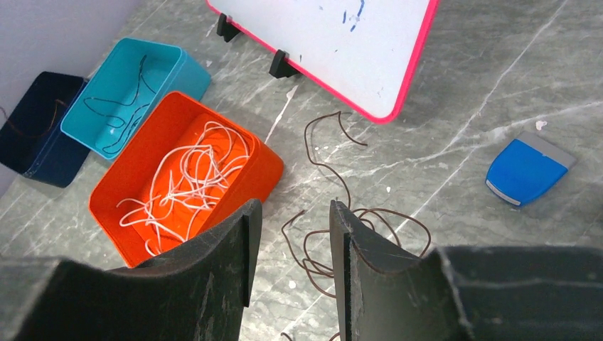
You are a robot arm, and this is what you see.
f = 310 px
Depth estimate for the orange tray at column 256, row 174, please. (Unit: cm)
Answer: Approx. 31.6 cm
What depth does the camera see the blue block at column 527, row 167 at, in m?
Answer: Approx. 0.239 m
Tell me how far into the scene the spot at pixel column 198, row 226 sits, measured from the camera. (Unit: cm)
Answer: Approx. 36.7 cm
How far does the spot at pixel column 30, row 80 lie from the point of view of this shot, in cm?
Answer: Approx. 58.3 cm
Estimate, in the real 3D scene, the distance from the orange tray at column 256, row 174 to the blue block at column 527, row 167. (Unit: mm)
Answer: Approx. 237 mm
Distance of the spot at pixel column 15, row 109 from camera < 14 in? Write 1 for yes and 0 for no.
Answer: 0
